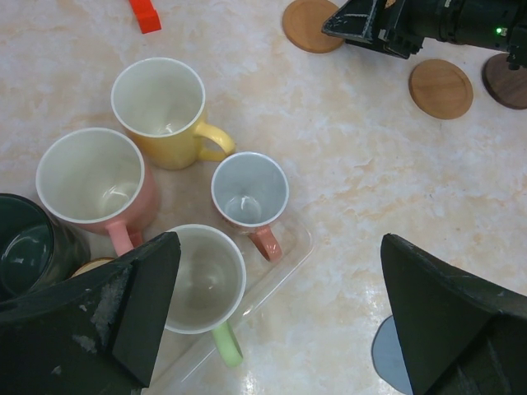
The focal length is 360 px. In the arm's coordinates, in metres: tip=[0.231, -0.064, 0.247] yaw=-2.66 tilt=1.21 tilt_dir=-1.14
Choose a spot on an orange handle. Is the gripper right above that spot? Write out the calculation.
Orange handle: at (266, 244)
Where the gripper would land: (249, 290)
Offset right in the picture ~ 0.011 m
Offset up in the picture ~ 0.034 m
Picture right, in the arm's axes = (cos(yaw), sin(yaw)) = (cos(-2.66), sin(-2.66)) = (-0.886, -0.463)
Picture up, in the arm's axes = (-sin(yaw), cos(yaw)) = (0.463, -0.886)
Move = offset right * picture right + offset up * picture up = 0.011 * (-0.886, -0.463) + 0.034 * (0.463, -0.886) = (0.006, -0.035) m
New position = tip + move = (0.231, -0.064) + (0.006, -0.035) = (0.237, -0.099) m
Length of the move = sqrt(0.006**2 + (-0.035)**2) = 0.036 m
Lined up (within 0.02 m)? 0.036 >= 0.02, so no
